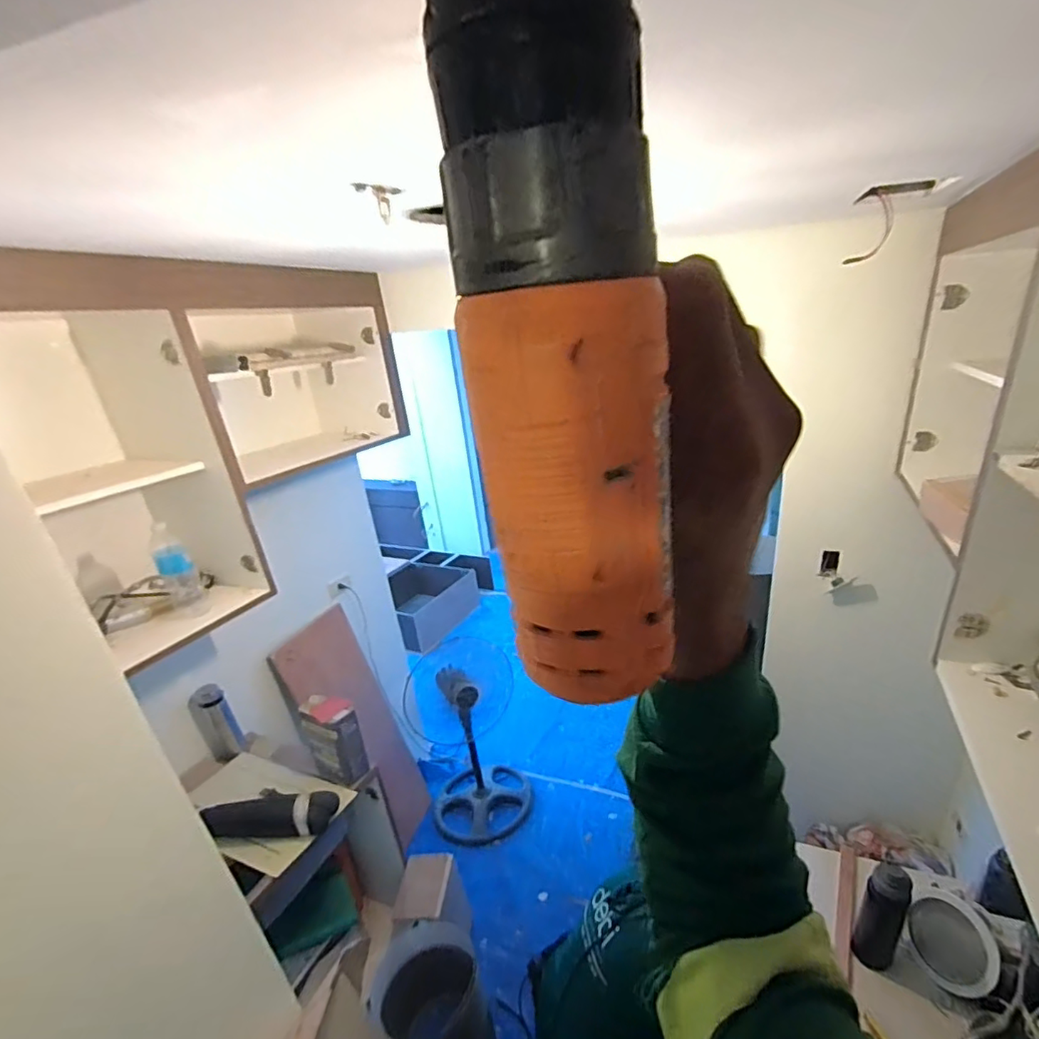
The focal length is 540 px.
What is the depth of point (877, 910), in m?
1.091
